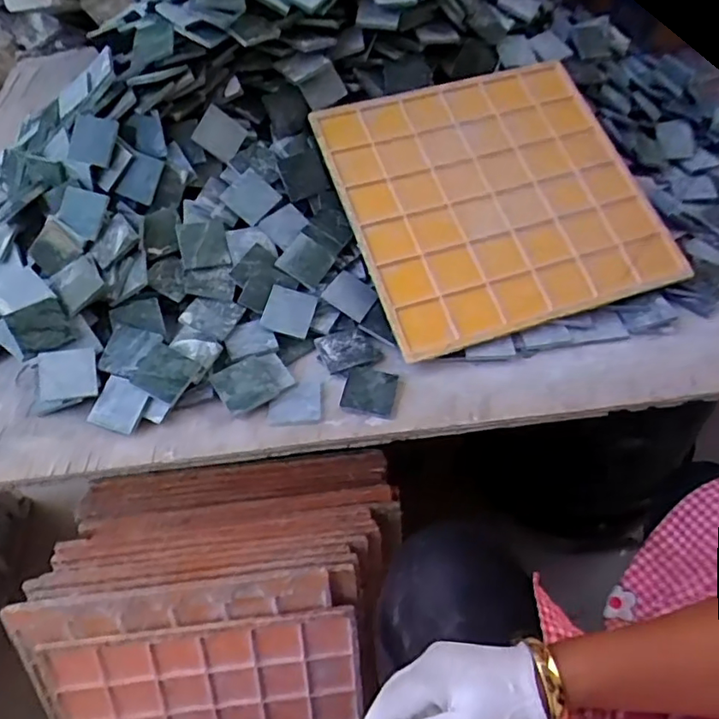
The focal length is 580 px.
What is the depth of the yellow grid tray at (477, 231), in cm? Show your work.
Edge pixels: (359, 250), (627, 166)
Real span ≈ 31.8 cm
Span in pixels = sqrt((627 - 359)^2 + (250 - 166)^2) = 281 px
Distance = focal length * real span / span in pixels = 580 * 31.8 / 281 = 65.6 cm
